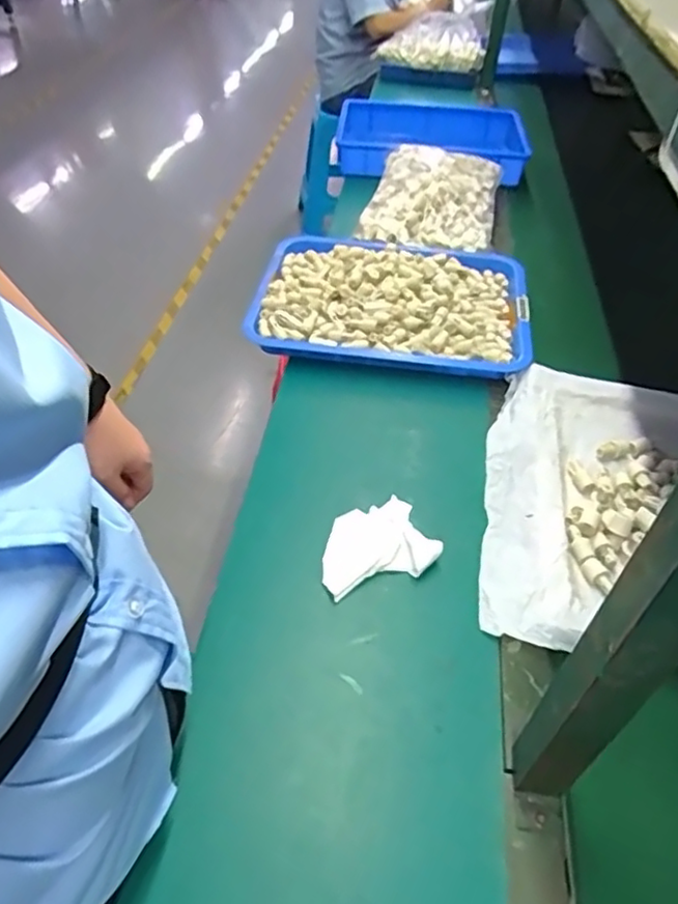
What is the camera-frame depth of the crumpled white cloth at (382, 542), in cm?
73.3
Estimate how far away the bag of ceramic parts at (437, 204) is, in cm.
126.5
